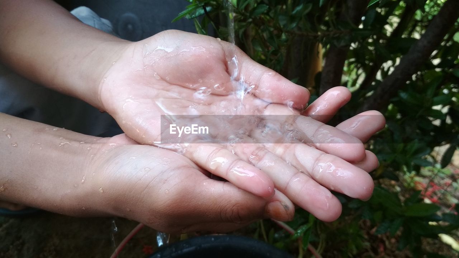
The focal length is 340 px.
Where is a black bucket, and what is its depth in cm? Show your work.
Location: (221, 249)
Edges: (155, 253), (291, 256)
Size in the image = √((291 − 155)² + (256 − 253)²) = 136 px
Real size ≈ 12.0 cm
Distance from the camera = focal length × real size ÷ size in the image = 340 × 12.0 ÷ 136 = 30.0 cm
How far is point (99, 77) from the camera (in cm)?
30.7
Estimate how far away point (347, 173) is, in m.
0.203
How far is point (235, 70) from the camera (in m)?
0.290
